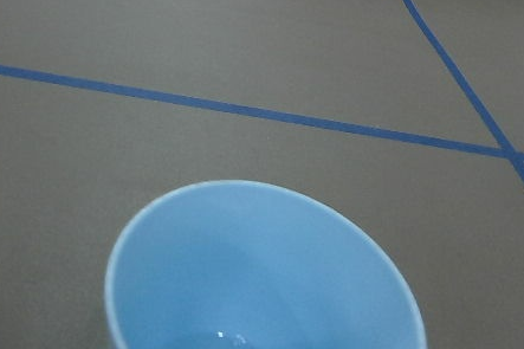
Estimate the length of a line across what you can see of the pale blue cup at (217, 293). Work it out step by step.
True size ≈ 7.6 cm
Edge pixels: (105, 293), (411, 293)
Apparent size = 411 - 105 = 306 px
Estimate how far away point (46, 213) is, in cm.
25.2
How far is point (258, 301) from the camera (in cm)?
18.9
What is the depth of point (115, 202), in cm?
26.5
